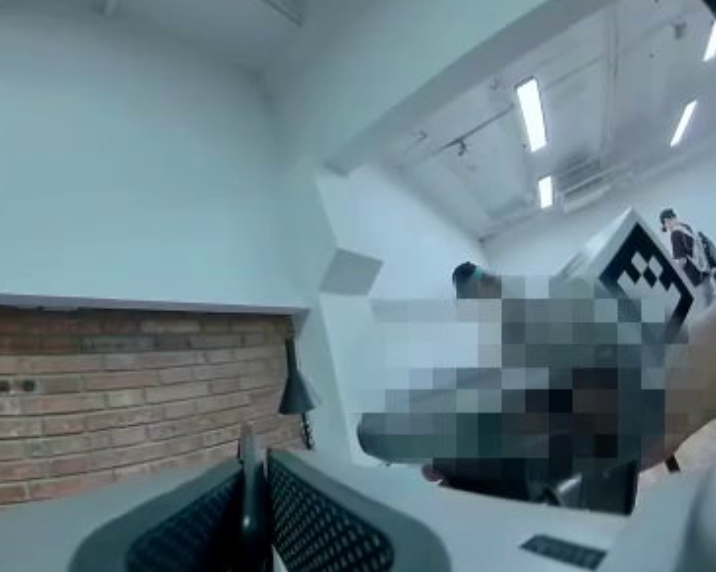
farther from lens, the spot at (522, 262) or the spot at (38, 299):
the spot at (522, 262)
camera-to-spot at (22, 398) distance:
0.4 meters
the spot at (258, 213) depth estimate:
1.2 meters
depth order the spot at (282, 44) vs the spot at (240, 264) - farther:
the spot at (282, 44)
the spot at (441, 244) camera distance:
3.8 meters
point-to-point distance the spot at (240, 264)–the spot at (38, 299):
0.7 meters
